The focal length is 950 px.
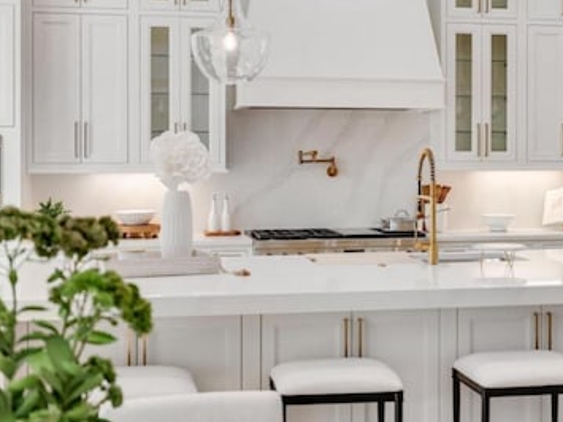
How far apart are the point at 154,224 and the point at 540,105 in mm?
2437

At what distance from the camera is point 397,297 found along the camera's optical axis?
3101 mm

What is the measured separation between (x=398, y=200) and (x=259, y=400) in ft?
13.5

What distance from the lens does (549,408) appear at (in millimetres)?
3455

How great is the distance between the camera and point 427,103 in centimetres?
547

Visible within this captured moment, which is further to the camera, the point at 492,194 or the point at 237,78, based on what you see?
the point at 492,194

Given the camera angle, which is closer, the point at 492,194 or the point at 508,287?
the point at 508,287

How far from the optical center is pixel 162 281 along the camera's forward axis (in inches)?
129

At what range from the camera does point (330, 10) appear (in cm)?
543

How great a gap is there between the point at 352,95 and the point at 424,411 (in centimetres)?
243

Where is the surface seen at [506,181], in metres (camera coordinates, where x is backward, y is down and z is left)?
(-6.11, -0.19, -1.46)

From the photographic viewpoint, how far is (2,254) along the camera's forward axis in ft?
16.2

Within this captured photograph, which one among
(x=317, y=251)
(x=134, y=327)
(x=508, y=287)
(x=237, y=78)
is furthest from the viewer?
(x=317, y=251)

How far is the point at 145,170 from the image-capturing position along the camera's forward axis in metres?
5.49

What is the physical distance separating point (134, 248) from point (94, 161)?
65 centimetres

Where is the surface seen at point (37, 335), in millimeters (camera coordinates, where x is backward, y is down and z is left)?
(-1234, 156, 306)

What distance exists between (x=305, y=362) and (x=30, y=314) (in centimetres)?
89

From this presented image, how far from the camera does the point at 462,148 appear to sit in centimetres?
572

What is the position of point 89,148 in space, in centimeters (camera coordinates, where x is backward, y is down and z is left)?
(-544, -35, 108)

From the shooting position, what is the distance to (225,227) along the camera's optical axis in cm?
569

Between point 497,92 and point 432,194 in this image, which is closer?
point 432,194

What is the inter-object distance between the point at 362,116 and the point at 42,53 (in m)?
1.96

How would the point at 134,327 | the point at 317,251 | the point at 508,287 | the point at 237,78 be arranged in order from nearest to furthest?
the point at 134,327 < the point at 508,287 < the point at 237,78 < the point at 317,251
